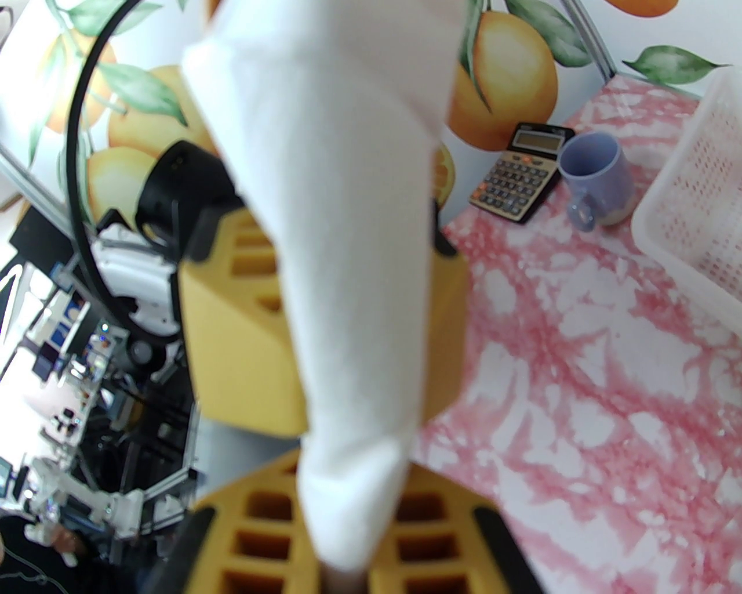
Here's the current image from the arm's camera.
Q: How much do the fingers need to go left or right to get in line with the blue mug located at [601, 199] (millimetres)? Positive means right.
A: 288
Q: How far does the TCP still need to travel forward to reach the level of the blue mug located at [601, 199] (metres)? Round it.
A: 0.31
